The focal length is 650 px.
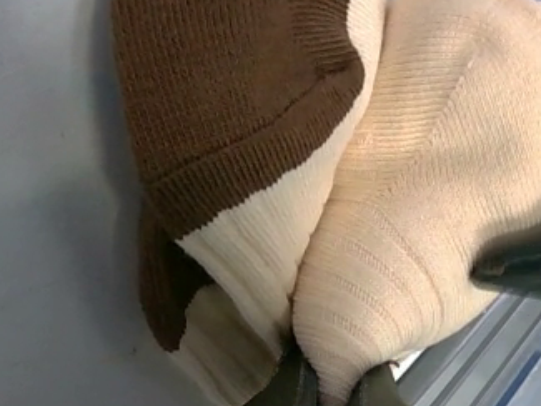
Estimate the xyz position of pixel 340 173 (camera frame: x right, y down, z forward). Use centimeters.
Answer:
(1.4, -0.6, 12.7)

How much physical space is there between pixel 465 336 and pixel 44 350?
6.62 inches

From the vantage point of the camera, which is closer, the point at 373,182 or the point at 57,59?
the point at 57,59

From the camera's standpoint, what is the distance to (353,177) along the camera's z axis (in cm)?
12.6

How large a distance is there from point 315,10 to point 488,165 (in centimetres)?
4.2

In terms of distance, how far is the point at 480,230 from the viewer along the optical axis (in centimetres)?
12.1

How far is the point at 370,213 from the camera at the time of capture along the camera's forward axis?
12.2cm

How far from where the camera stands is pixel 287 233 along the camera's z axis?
11.6cm

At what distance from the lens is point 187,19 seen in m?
0.102

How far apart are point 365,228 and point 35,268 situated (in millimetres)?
56

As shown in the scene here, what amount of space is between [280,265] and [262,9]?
0.043 metres

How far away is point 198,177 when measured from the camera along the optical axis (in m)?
0.104

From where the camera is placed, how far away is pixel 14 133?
99 millimetres

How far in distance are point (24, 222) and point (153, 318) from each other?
0.029m

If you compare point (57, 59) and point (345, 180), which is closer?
point (57, 59)

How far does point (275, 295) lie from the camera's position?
0.120 meters

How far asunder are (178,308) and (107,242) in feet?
0.057

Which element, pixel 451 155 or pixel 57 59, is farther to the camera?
pixel 451 155

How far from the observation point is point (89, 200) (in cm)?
11.0

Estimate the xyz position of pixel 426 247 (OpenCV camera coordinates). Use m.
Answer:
(0.029, 0.008, 0.119)

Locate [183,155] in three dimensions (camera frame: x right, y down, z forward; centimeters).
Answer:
(-1.3, -0.7, 10.3)
